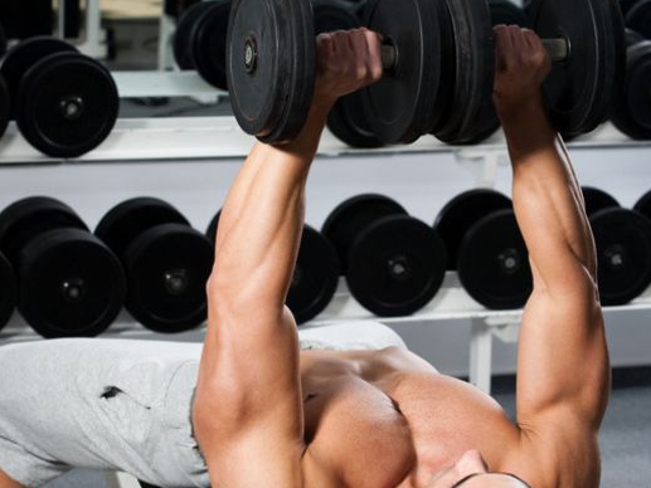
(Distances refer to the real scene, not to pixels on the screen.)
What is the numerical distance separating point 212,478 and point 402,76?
0.57 m

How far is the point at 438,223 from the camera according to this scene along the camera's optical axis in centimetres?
396

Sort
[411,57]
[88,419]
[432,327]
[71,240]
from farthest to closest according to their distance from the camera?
1. [432,327]
2. [71,240]
3. [88,419]
4. [411,57]

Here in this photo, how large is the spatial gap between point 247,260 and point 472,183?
2.76 metres

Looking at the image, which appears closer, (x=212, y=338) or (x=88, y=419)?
(x=212, y=338)

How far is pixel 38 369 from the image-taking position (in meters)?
2.36

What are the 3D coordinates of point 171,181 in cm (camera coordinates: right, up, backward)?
(-43, 17, -434)

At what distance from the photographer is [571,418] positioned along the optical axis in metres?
2.15

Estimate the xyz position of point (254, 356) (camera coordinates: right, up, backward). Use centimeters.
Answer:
(-9, -14, -194)

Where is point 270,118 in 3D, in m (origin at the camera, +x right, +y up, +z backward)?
(-0.07, 0.15, -1.86)

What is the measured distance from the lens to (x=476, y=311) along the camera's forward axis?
3.91 meters

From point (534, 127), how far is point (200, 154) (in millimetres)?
1551

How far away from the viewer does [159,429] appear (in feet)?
7.30

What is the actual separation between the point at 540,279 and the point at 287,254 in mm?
414

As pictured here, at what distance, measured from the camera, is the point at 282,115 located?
1.85 m

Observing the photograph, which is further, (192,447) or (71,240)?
(71,240)

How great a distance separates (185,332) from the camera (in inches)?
158

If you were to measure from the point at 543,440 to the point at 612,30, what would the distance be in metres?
0.56

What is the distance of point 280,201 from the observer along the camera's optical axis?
1.94 meters

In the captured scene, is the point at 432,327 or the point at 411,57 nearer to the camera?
the point at 411,57

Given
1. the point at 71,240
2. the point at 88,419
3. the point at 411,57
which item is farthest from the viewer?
the point at 71,240

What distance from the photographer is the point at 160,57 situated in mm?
4580

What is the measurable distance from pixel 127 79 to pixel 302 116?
2719mm
